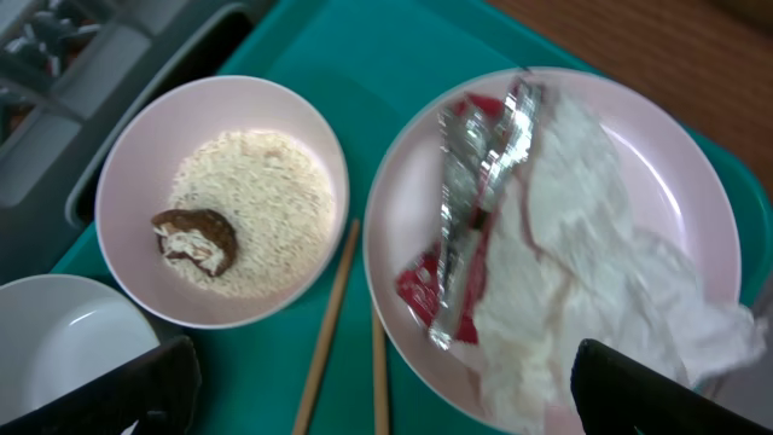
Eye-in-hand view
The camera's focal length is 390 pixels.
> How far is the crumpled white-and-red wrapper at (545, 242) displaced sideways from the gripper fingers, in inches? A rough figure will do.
3 inches right
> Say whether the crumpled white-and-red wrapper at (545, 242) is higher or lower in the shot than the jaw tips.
Higher
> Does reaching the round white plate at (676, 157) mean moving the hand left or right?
Right
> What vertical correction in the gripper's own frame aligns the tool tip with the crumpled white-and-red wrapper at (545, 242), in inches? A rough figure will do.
1 inch down
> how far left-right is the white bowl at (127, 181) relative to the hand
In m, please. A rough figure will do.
0.13 metres left
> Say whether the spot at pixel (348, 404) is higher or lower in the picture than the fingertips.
Lower
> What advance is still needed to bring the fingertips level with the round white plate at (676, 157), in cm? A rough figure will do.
Around 13 centimetres
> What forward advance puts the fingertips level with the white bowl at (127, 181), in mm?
Around 110 millimetres
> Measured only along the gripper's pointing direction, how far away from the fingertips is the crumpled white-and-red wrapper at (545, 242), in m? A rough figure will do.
Around 0.11 metres
